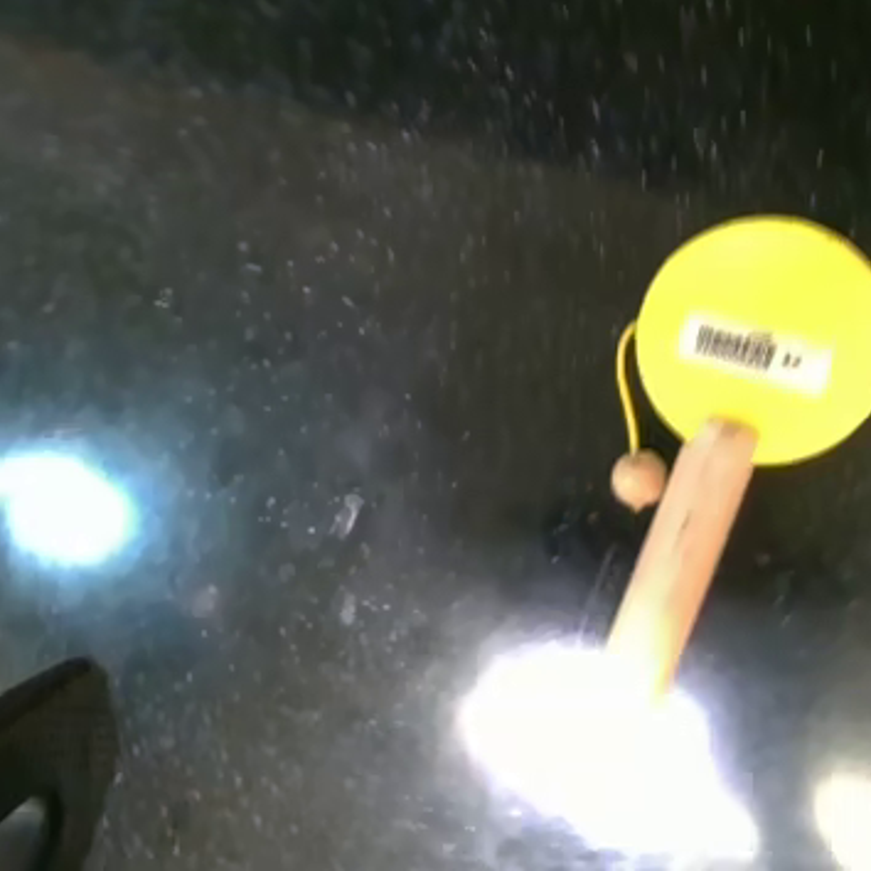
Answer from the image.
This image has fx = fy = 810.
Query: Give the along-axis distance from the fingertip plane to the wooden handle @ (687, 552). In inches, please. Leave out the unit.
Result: 2.1
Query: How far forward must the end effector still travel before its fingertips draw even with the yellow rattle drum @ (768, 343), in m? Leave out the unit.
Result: 0.075
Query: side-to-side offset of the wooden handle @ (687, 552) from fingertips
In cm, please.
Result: 4.0 right
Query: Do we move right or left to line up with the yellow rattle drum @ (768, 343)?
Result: right
